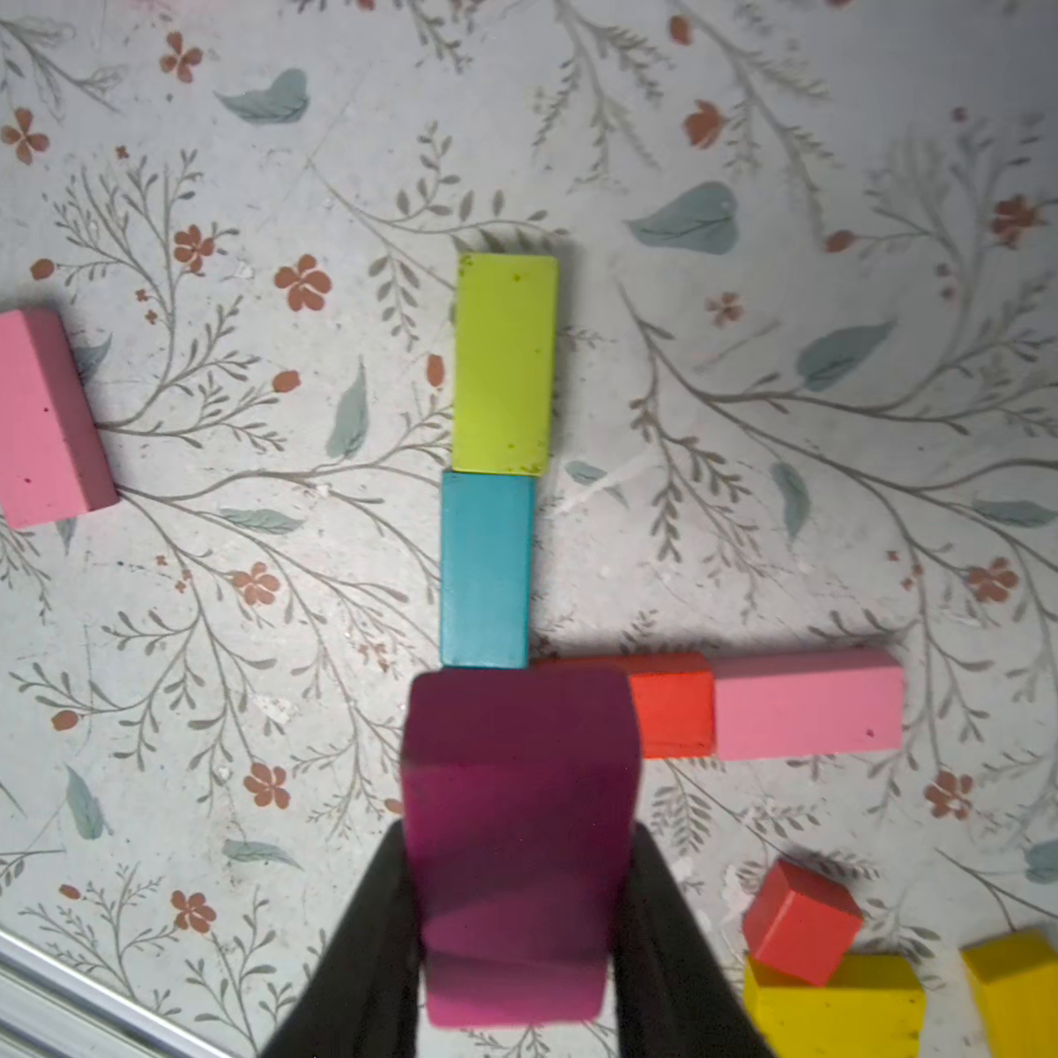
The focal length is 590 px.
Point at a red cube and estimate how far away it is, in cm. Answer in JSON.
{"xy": [800, 920], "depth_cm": 21.1}
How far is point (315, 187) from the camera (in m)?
0.18
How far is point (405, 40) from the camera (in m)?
0.17
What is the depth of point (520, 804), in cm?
7.1
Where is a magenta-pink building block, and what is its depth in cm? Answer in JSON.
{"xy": [794, 703], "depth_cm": 19.5}
